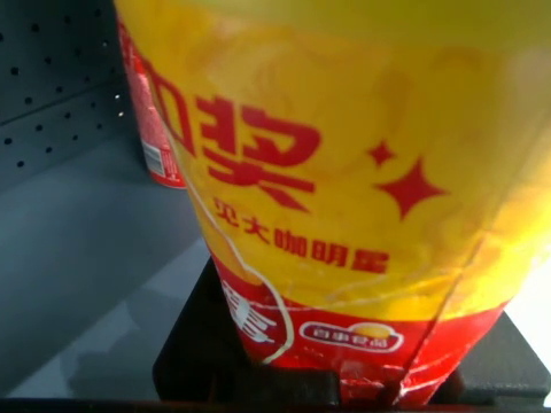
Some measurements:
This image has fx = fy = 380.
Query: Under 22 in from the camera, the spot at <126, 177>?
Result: Yes
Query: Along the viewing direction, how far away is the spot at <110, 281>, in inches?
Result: 11.6 in
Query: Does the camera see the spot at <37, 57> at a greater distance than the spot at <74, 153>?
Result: No
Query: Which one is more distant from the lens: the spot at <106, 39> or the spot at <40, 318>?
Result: The spot at <106, 39>
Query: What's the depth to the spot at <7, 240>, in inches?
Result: 12.1 in
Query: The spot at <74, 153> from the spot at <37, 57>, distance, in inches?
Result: 3.7 in
